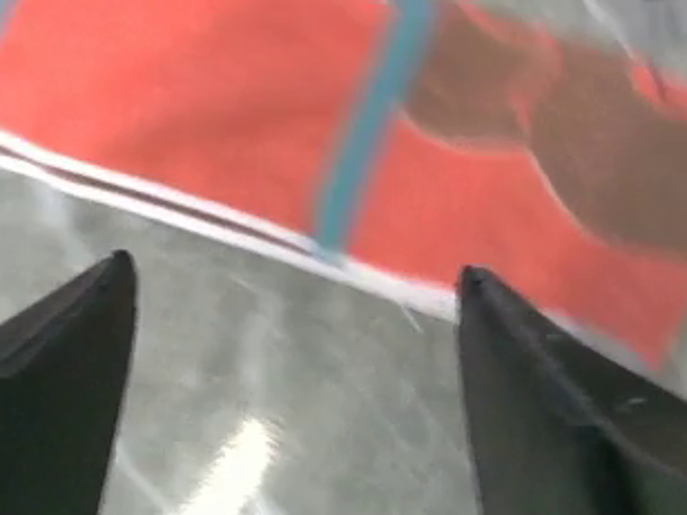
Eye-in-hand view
Input: Camera distance of pixel (30, 435), in meters? Digits only.
Output: 0.100
Input: Along the viewing direction, how far away is pixel (221, 473), in meters? Digits only.
Output: 0.369
Input: Could you estimate how far pixel (70, 464) is from the camera, in meters? Digits only.
Output: 0.116
Input: How much more depth does pixel (498, 458) have than pixel (543, 391), in meters? Digits only.
Output: 0.026
Input: Compute the depth of pixel (563, 442) in camera coordinates. In meters, please. Digits only.
Output: 0.084
Input: depth of pixel (661, 351)
In meters, please. Digits only.
Output: 0.349
